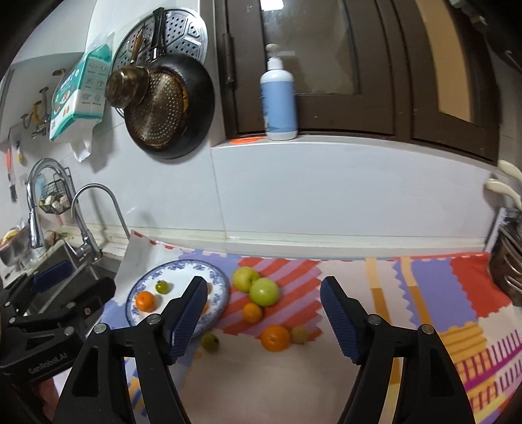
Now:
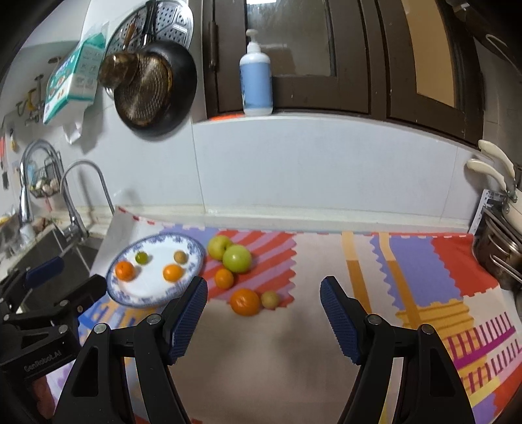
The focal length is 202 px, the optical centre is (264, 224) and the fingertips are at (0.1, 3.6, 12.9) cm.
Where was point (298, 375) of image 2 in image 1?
[327, 404]
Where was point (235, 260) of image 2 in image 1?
[262, 294]
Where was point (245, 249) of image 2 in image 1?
[272, 282]
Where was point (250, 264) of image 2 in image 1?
[277, 297]
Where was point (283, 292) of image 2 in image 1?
[311, 325]
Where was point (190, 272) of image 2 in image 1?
[215, 305]
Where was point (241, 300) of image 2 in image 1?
[272, 337]
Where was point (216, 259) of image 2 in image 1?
[242, 291]
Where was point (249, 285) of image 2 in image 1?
[277, 318]
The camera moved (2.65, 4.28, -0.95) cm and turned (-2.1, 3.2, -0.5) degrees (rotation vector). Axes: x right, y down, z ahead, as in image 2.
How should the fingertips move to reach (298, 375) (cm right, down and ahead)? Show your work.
Match in image 1: (327, 404)
Lens distortion: too large to triangulate
Estimated depth ≈ 18.7 cm
Right of the camera ≈ 4.1 cm
Down from the camera ≈ 17.9 cm
Offset = (right, down, depth) - fingertips = (4.1, 17.9, 18.7) - (0.1, 3.6, 12.9) = (4.0, 14.3, 5.8) cm
Would closing now pinch that exact spot? no
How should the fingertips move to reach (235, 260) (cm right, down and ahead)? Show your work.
Match in image 1: (262, 294)
Lens distortion: too large to triangulate
Estimated depth ≈ 32.4 cm
Right of the camera ≈ -4.8 cm
Down from the camera ≈ 5.9 cm
Offset = (right, down, depth) - fingertips = (-4.8, 5.9, 32.4) - (0.1, 3.6, 12.9) = (-4.9, 2.3, 19.5) cm
Would closing now pinch that exact spot? no
